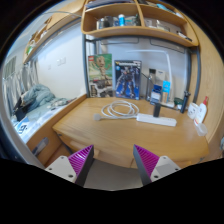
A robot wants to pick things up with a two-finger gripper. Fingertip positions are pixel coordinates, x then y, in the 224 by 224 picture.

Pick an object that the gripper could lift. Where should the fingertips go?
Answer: [[95, 122], [101, 115]]

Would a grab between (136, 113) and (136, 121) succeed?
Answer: No

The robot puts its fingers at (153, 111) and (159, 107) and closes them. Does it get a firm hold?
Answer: Yes

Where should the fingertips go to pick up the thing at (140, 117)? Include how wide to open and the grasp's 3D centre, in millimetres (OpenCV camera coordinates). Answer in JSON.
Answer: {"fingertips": [[151, 109], [161, 111]], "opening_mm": 56, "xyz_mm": [219, -6, 393]}

